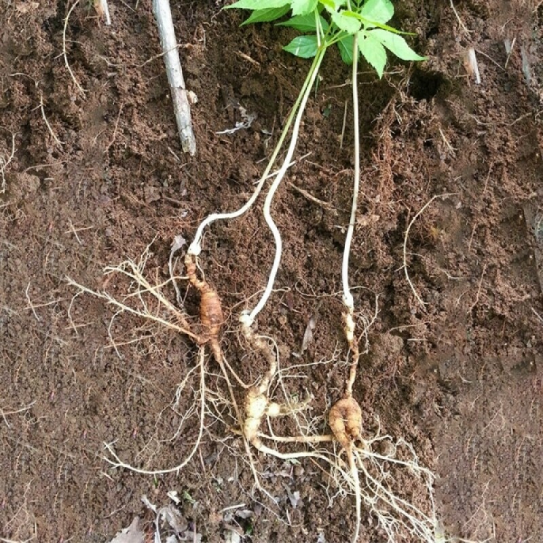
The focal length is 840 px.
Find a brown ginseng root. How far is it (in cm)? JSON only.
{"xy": [262, 397], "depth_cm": 46.0}
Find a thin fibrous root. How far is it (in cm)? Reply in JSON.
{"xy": [406, 238], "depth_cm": 47.9}
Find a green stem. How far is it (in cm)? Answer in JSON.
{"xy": [277, 182], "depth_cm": 45.3}
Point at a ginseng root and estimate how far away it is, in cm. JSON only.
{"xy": [206, 309], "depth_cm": 45.7}
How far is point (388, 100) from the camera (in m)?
0.480
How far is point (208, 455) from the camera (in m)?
0.465
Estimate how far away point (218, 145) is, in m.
0.475
